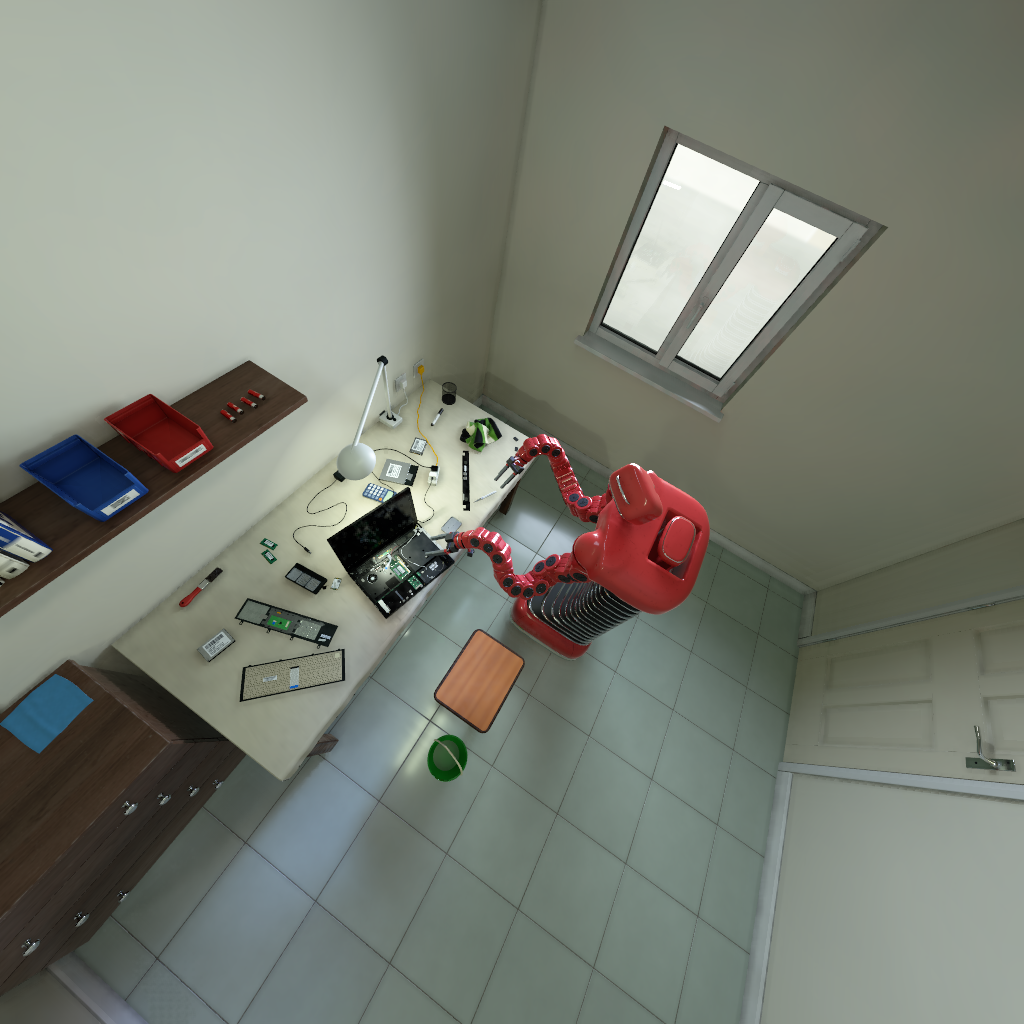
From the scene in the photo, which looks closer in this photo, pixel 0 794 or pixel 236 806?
pixel 0 794

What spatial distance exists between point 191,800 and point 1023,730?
326.0 centimetres

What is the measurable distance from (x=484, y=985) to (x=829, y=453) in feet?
9.961

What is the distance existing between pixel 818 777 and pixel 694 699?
25.71 inches

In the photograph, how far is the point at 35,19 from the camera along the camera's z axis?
0.604m

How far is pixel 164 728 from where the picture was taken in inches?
49.92

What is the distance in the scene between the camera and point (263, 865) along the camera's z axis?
66.09 inches

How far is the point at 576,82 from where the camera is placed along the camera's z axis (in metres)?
1.581

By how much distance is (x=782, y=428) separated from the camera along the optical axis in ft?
7.002

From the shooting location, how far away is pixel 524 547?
2676 mm

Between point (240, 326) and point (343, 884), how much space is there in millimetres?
2287

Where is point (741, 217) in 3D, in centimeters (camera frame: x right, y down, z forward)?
(101.0, -129.6, 167.4)

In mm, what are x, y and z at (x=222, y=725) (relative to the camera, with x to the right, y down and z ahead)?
(-987, 728, 1297)

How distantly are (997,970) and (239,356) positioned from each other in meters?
3.043

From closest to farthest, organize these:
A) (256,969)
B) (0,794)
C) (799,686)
(0,794), (256,969), (799,686)

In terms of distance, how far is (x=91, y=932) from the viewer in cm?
142.7

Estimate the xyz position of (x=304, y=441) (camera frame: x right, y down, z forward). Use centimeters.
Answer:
(-90.3, -30.7, 165.6)

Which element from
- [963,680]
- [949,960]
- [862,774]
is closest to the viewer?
[949,960]

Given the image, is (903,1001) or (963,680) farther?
(963,680)

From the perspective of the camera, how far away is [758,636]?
267.0cm

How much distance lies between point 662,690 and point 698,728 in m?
0.281

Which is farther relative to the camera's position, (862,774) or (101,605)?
(862,774)

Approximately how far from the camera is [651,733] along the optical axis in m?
2.233
